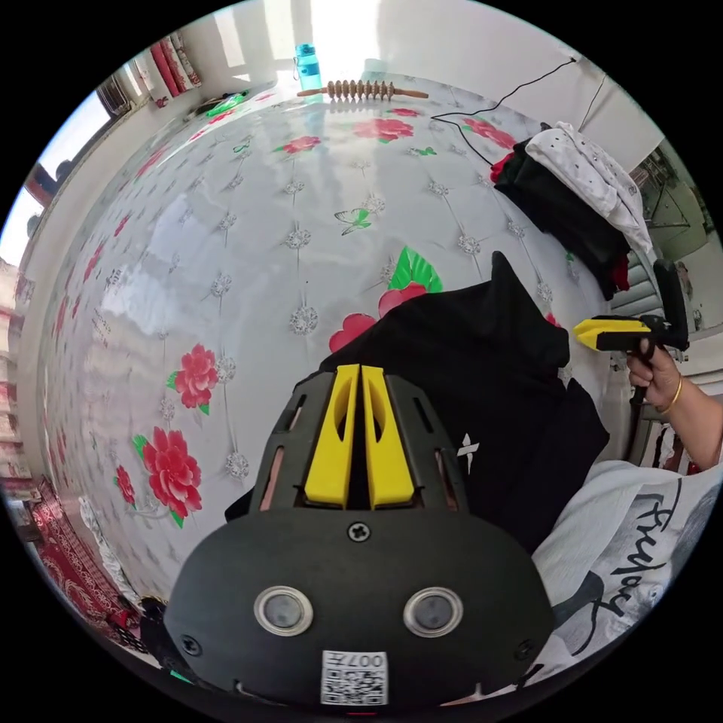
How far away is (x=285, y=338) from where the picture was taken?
24.4cm

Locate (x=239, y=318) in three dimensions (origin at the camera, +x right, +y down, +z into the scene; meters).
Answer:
(-0.163, -0.065, 0.247)

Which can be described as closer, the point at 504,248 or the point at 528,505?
the point at 528,505

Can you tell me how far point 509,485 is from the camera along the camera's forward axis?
0.208m

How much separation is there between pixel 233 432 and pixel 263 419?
0.160 ft

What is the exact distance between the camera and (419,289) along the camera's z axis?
248 mm

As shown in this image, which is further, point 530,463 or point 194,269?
point 194,269

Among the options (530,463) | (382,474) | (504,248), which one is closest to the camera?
(382,474)

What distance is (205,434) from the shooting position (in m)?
0.230

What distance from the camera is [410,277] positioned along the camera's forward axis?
250mm

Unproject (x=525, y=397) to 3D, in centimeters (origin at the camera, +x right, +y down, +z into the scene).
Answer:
(20.5, 3.7, 22.1)

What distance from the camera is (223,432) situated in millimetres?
231

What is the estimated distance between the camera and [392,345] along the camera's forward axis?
228mm

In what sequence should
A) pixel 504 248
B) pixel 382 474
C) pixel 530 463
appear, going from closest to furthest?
pixel 382 474 → pixel 530 463 → pixel 504 248

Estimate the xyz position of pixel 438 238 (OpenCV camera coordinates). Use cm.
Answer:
(10.6, -18.3, 25.7)

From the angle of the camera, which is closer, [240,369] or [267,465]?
[267,465]

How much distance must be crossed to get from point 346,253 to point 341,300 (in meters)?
0.069

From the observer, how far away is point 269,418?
23.4 centimetres

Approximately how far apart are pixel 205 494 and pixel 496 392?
1.354 ft

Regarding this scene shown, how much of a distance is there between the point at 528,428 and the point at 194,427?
1.456ft

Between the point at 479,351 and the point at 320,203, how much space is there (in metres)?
0.312

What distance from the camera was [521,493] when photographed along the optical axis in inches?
8.14

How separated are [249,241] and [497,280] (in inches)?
14.24
